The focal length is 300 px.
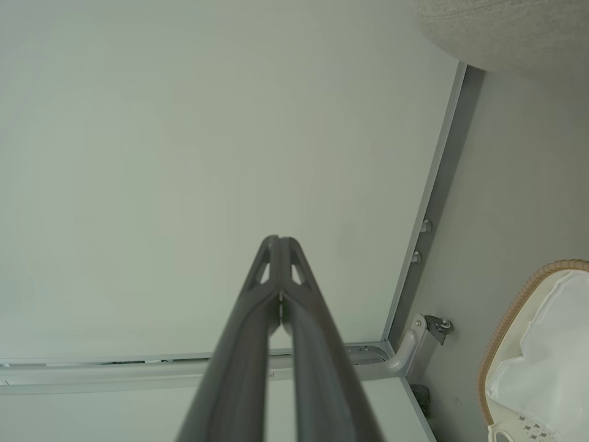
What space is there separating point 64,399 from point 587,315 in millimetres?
1061

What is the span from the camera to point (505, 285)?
0.594 m

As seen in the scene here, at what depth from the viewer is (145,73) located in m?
0.520

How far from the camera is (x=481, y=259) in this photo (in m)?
0.655

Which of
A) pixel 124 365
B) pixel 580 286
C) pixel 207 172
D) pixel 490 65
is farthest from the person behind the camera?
pixel 124 365

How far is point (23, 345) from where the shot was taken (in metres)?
0.757

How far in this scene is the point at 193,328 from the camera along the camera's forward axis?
0.819 meters

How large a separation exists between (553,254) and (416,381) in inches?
22.80

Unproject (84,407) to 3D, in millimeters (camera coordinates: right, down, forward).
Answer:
(-525, 471, 698)

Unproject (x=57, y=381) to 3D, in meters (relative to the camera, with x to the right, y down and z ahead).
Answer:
(-0.637, 0.435, 0.743)

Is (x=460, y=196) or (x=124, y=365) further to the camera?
(x=124, y=365)

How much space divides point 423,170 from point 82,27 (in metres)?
0.718

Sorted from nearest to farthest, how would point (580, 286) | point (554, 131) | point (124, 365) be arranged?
1. point (580, 286)
2. point (554, 131)
3. point (124, 365)

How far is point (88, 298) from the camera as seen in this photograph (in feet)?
2.352

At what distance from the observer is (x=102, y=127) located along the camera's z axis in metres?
0.544

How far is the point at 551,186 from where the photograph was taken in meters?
0.500

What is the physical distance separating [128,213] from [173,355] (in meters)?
0.470

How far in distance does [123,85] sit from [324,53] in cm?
37.3

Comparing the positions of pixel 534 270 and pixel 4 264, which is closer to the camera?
pixel 534 270

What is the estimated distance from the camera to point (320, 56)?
0.553m

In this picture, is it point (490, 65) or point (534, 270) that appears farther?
point (534, 270)

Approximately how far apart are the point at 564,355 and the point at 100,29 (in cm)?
84.9

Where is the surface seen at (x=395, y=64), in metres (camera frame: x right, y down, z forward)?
(0.190, -0.295, 0.577)
